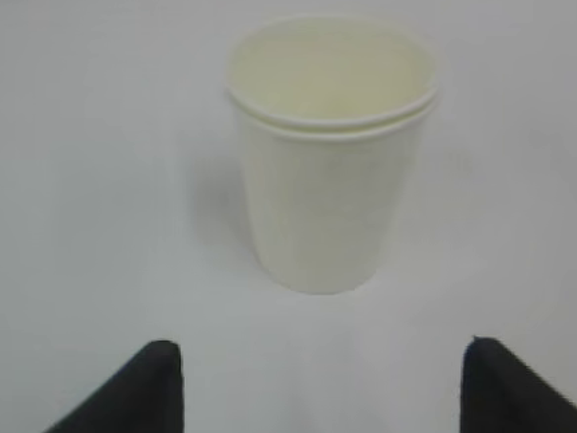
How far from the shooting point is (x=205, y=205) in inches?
11.12

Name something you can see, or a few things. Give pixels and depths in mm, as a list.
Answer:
- paper cup [334, 156]: 190 mm

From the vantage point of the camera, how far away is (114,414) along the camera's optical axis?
3.51 inches

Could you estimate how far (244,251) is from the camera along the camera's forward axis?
0.866 ft

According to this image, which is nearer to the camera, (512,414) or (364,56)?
(512,414)

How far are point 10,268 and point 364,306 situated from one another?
133 mm

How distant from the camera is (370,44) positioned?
0.226m

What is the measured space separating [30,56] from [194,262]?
17.8 centimetres

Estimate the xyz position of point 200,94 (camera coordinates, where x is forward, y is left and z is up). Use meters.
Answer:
(0.344, 0.046, 0.063)

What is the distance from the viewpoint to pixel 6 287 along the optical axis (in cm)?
24.5

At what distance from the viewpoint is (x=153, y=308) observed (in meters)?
0.241

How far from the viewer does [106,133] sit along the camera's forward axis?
12.42 inches

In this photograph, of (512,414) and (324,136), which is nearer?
(512,414)

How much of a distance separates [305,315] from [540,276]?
0.096m

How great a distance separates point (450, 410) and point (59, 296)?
0.143m

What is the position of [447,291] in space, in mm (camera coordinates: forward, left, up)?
(252, -61, -29)

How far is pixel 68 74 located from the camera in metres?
0.351

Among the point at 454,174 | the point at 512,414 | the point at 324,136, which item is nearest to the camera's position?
the point at 512,414
